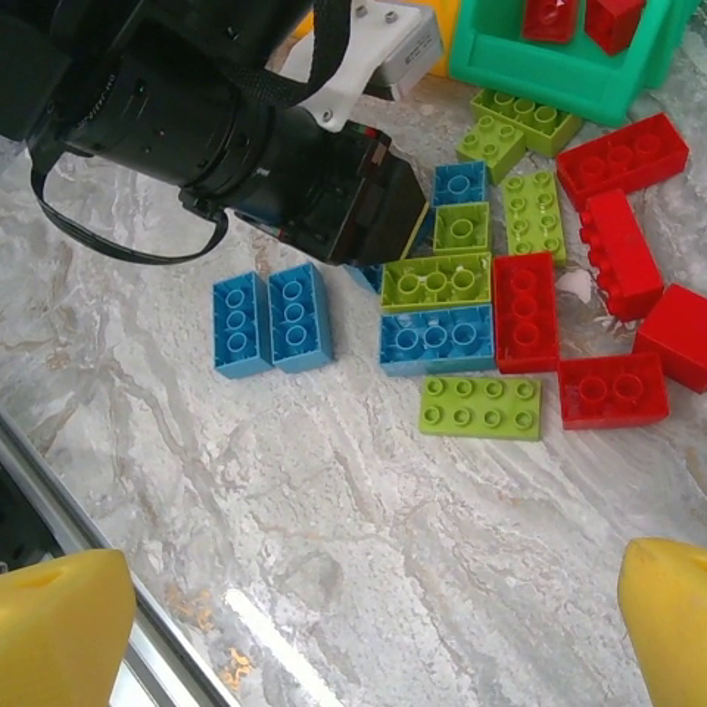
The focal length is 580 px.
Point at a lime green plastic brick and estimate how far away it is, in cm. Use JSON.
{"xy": [460, 405], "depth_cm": 31.2}
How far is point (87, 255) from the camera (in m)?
0.468
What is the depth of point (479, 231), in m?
0.342
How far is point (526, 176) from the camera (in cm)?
35.4
